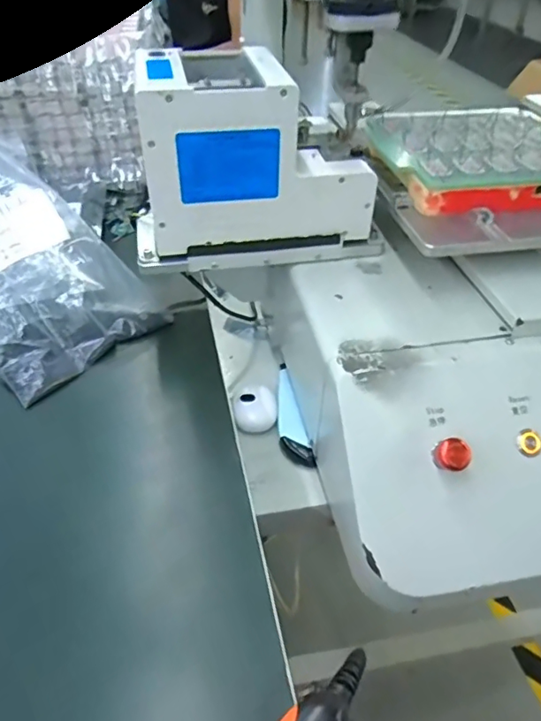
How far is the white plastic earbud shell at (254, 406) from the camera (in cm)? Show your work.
Edge pixels: (254, 385), (254, 434)
Actual size ≈ 5.2 cm
Size in the image = 434 - 385 = 49 px
Focal length ≈ 520 px
Depth = focal length · actual size / size in the image = 520 · 5.2 / 49 = 55.2 cm
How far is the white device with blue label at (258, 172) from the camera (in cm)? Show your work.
Edge pixels: (144, 174), (375, 175)
Actual size ≈ 21.9 cm
Size in the image = √((375 - 144)² + (175 - 174)²) = 231 px
Depth = focal length · actual size / size in the image = 520 · 21.9 / 231 = 49.3 cm
